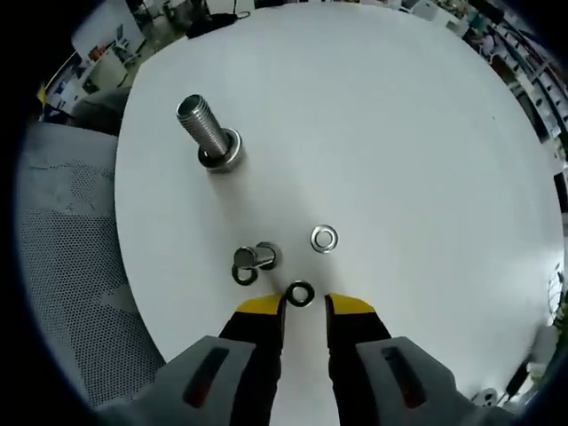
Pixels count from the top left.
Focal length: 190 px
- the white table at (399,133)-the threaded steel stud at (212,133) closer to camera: The threaded steel stud.
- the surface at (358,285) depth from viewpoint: 12 centimetres.
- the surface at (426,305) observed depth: 12 centimetres.
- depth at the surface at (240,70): 17 centimetres.
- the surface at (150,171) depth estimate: 14 centimetres.
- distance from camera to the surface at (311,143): 14 centimetres.
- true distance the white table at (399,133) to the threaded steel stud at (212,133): 16 centimetres.
